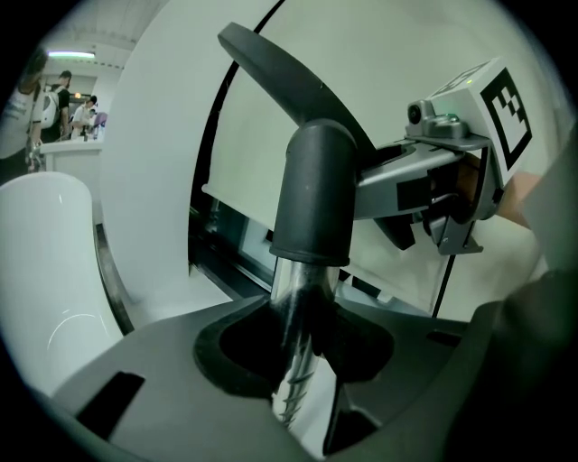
Q: Which is farther away in this picture, the chrome wand at (302, 293) or pixel (243, 236)?
A: Pixel (243, 236).
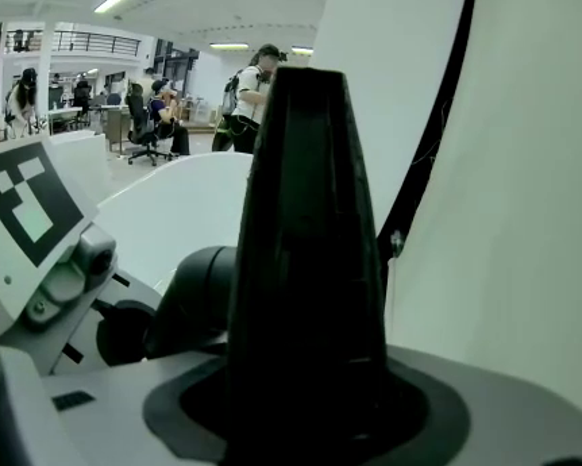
Q: Which is farther away in this picture, pixel (162, 176) or pixel (381, 234)?
A: Pixel (162, 176).
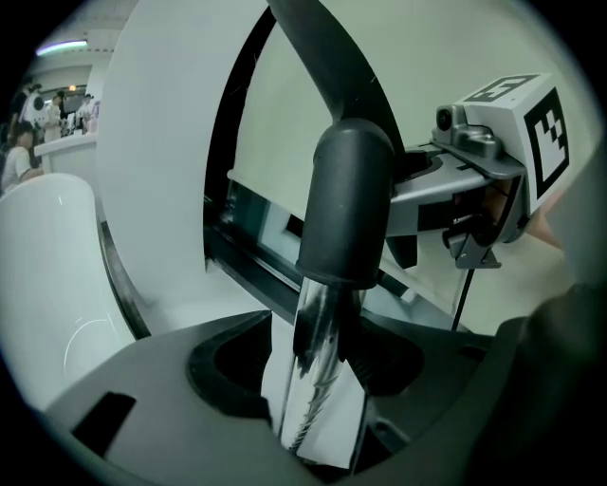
Q: Which is farther away in this picture, the dark collar at (346, 210) or pixel (193, 318)?
A: Pixel (193, 318).
